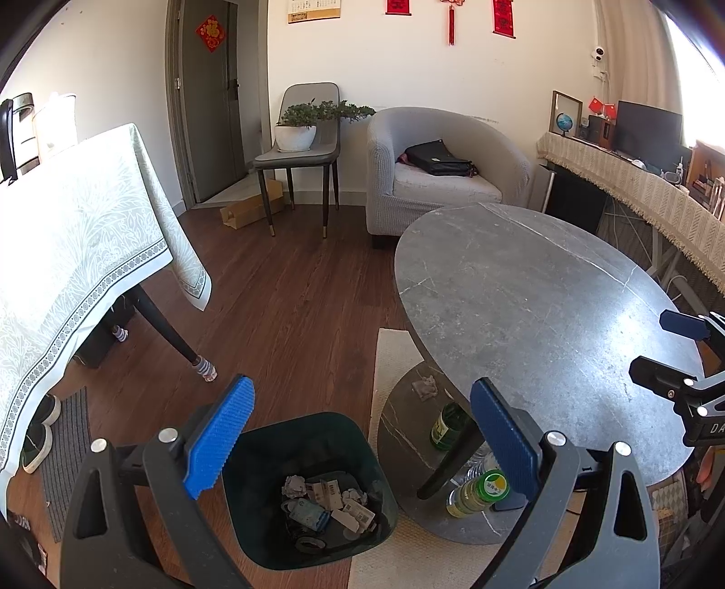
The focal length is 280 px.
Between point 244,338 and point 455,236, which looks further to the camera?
point 244,338

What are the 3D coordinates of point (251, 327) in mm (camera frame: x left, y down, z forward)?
(381, 96, 923)

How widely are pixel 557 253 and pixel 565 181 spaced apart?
138.1 centimetres

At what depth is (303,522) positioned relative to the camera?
1.433 feet

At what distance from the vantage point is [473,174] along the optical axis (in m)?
1.18

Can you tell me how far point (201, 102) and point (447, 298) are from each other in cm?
254.5

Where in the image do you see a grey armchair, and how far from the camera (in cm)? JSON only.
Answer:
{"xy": [446, 192], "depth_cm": 103.5}

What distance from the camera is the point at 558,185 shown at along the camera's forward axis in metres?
1.20

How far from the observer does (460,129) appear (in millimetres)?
1235

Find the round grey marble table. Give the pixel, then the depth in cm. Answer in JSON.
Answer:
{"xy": [535, 308], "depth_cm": 22.7}

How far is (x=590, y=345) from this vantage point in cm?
18.8

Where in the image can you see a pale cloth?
(77,245)

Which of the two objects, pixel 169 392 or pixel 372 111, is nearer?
pixel 169 392

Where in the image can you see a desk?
[644,200]

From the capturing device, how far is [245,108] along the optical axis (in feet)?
6.87

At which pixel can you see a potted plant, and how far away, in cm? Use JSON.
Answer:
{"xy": [299, 132], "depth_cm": 117.4}

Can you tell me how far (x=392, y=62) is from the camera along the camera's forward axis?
1144 millimetres

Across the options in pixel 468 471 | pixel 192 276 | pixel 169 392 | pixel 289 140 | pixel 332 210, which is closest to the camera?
pixel 468 471

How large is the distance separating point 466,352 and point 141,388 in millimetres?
983

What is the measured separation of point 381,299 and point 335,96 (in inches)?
46.61

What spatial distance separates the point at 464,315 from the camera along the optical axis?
0.22 metres

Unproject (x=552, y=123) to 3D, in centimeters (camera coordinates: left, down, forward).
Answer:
(-120.0, -110.5, 116.0)

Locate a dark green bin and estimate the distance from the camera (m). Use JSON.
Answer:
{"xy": [313, 492], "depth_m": 0.497}
